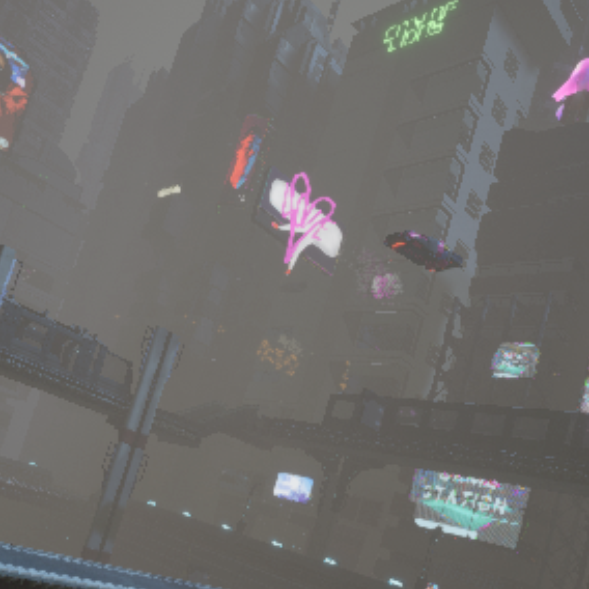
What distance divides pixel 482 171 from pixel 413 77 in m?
15.0

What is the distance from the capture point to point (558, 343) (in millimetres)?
57383

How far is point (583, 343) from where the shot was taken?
6098 cm

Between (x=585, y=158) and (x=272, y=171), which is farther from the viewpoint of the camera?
(x=272, y=171)

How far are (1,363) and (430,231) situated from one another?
1966 inches

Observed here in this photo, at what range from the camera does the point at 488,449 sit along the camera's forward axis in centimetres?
4449

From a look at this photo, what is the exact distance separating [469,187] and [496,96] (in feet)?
39.6

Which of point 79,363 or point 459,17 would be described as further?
point 459,17

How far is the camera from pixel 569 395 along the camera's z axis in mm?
59015

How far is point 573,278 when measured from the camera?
5931cm

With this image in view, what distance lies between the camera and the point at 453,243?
7860 centimetres

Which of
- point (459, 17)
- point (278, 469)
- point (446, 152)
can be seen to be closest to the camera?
point (278, 469)

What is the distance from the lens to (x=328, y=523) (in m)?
53.5

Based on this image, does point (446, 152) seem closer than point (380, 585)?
No

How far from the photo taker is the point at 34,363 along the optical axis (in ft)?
139

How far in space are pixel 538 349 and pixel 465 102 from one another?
1417 inches

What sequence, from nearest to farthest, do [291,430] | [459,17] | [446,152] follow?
[291,430], [446,152], [459,17]

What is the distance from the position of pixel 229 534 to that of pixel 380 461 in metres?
14.8

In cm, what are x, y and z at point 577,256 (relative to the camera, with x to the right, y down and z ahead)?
(2282, -235, 6058)

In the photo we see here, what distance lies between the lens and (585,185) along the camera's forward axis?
62.3 metres

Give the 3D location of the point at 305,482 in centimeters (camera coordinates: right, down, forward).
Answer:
(107, 2062, 7046)

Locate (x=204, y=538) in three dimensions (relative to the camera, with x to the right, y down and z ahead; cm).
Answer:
(-819, 2213, 5665)

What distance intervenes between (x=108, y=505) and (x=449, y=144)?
56.1 meters
